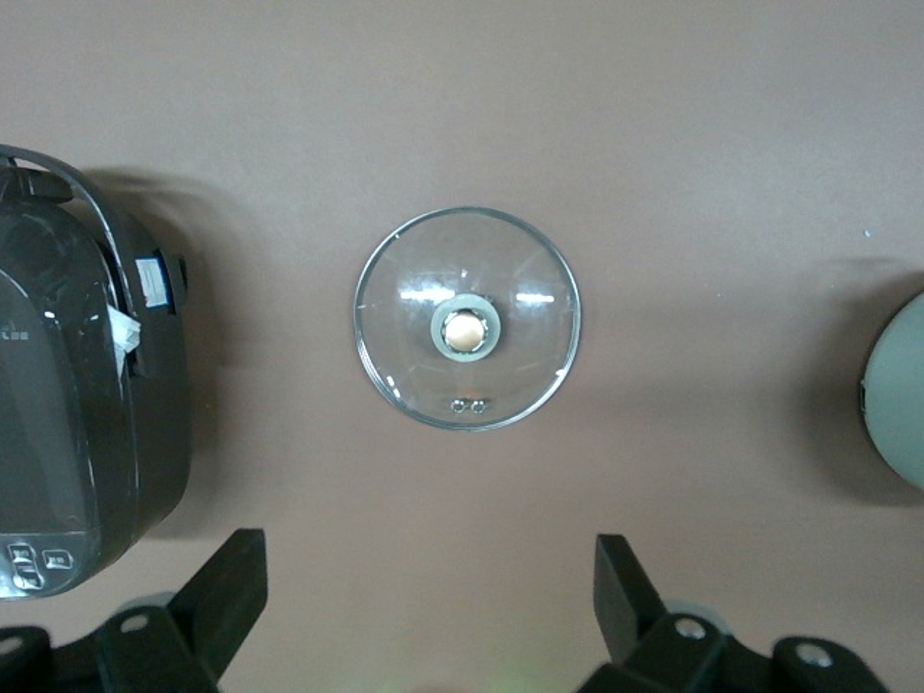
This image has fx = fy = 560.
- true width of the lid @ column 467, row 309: 0.240 m
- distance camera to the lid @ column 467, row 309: 0.550 m
